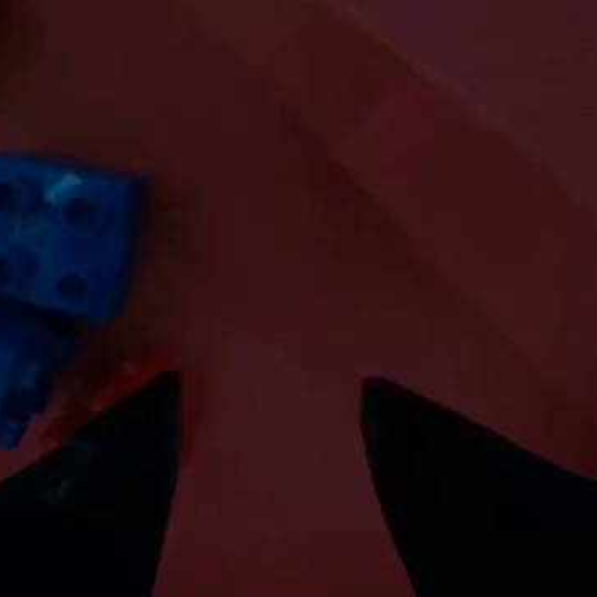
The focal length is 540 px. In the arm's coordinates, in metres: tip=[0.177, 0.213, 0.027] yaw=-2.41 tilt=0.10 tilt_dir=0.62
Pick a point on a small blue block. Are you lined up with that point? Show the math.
Small blue block: at (60, 212)
Spot straight below the gripper: (279, 327)
Offset right in the picture: about -0.046 m
Offset up in the picture: about 0.034 m
Picture right, in the arm's axes = (cos(yaw), sin(yaw)) = (cos(-2.41), sin(-2.41)) = (-0.744, -0.668)
Picture up, in the arm's axes = (-sin(yaw), cos(yaw)) = (0.668, -0.744)
Move = offset right * picture right + offset up * picture up = -0.046 * (-0.744, -0.668) + 0.034 * (0.668, -0.744) = (0.057, 0.005) m
Target = tip + move = (0.177, 0.213) + (0.057, 0.005) = (0.234, 0.218) m
Distance to move = sqrt(0.057^2 + 0.005^2) = 0.057 m
Lined up (within 0.02 m)? 0.057 >= 0.02, so no
